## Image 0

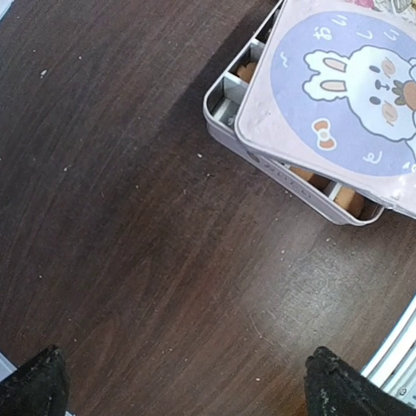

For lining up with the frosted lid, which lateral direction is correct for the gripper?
right
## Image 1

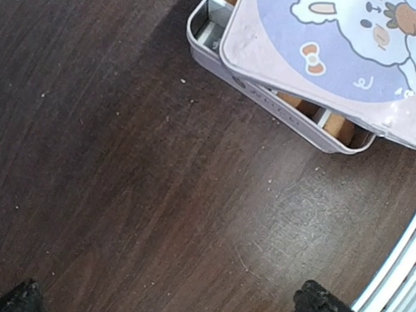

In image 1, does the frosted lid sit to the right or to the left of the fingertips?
right
